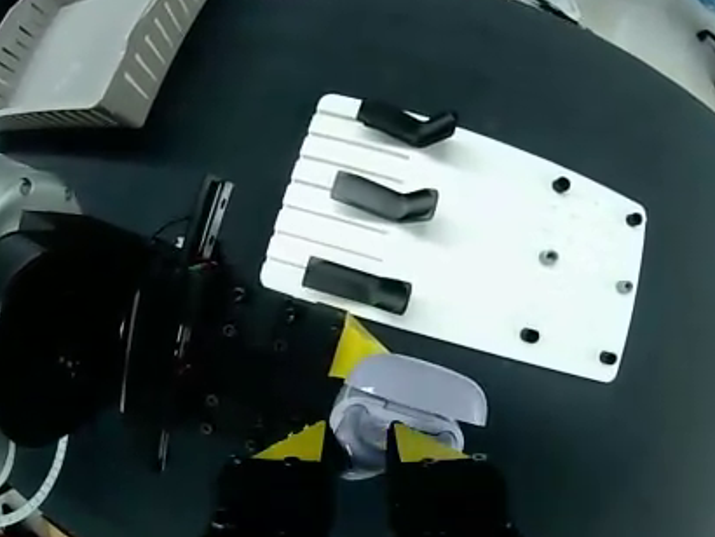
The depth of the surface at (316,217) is 10.4 in.
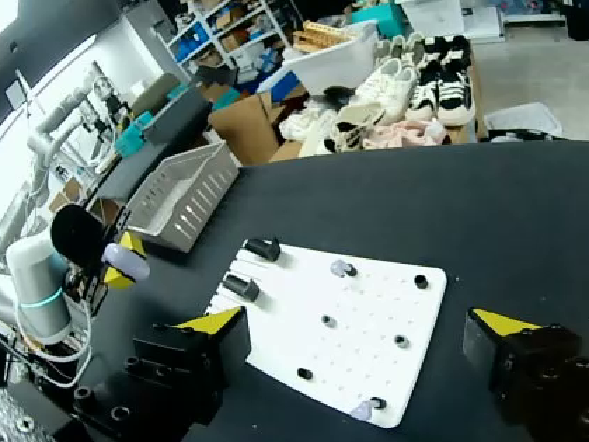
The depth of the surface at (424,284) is 9.8 in.
